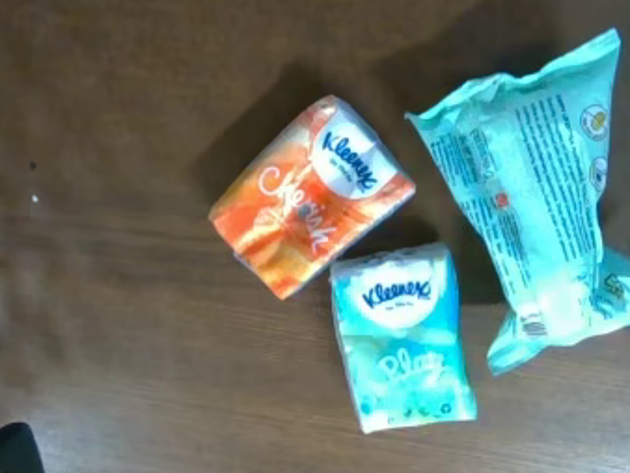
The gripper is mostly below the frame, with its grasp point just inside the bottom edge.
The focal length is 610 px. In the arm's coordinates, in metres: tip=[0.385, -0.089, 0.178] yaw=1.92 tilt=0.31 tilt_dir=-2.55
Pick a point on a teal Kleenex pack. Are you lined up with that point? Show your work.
Teal Kleenex pack: at (394, 287)
Where the gripper would land: (372, 260)
Gap right in the image ≈ 0.009 m
Gap up in the image ≈ -0.011 m
Image right, in the arm's axes = (cos(yaw), sin(yaw)) = (cos(1.92), sin(1.92)) = (-0.342, 0.940)
Image up, in the arm's axes = (-sin(yaw), cos(yaw)) = (-0.940, -0.342)
Move = gap right × image right + gap up × image up = 0.009 × (-0.342, 0.940) + (-0.011) × (-0.940, -0.342) = (0.007, 0.012) m
Goal = tip + move = (0.385, -0.089) + (0.007, 0.012) = (0.392, -0.077) m
Distance to move = √(0.007² + 0.012²) = 0.014 m
Lined up (within 0.02 m)? 0.014 < 0.02, so yes
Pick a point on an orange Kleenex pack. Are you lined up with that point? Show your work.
Orange Kleenex pack: at (325, 183)
Where the gripper would land: (372, 260)
Gap right in the image ≈ -0.020 m
Gap up in the image ≈ 0.032 m
Image right, in the arm's axes = (cos(yaw), sin(yaw)) = (cos(1.92), sin(1.92)) = (-0.342, 0.940)
Image up, in the arm's axes = (-sin(yaw), cos(yaw)) = (-0.940, -0.342)
Move = gap right × image right + gap up × image up = -0.020 × (-0.342, 0.940) + 0.032 × (-0.940, -0.342) = (-0.023, -0.030) m
Goal = tip + move = (0.385, -0.089) + (-0.023, -0.030) = (0.362, -0.119) m
Distance to move = √((-0.023)² + (-0.030)²) = 0.038 m
Lined up (within 0.02 m)? 0.038 ≥ 0.02, so no
